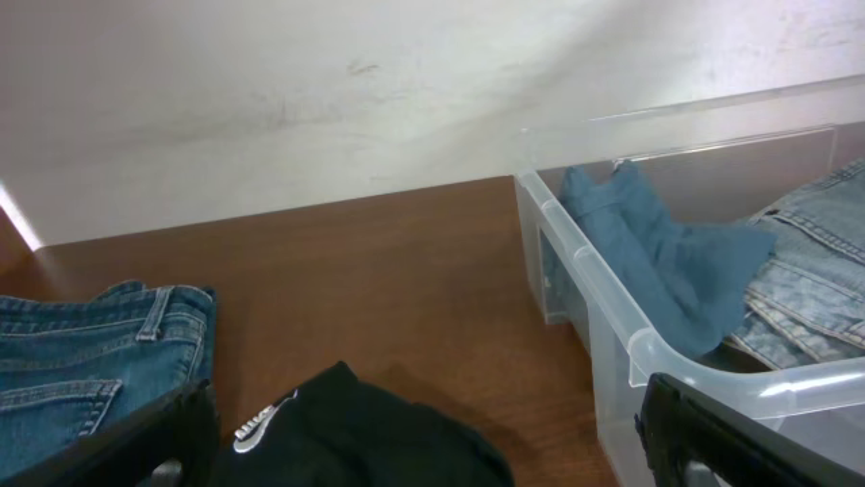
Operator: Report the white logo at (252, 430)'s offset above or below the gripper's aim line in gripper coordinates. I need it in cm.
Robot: The TCP, moving up or down in the end effector's frame to center on the white logo at (252, 430), needs to go 12 centimeters down.
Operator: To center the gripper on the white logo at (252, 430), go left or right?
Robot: With the gripper as reference, the white logo at (252, 430) sits to the left.
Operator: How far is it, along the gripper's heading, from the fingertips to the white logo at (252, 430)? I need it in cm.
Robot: The fingertips would draw even with the white logo at (252, 430) after a forward move of 10 centimeters.
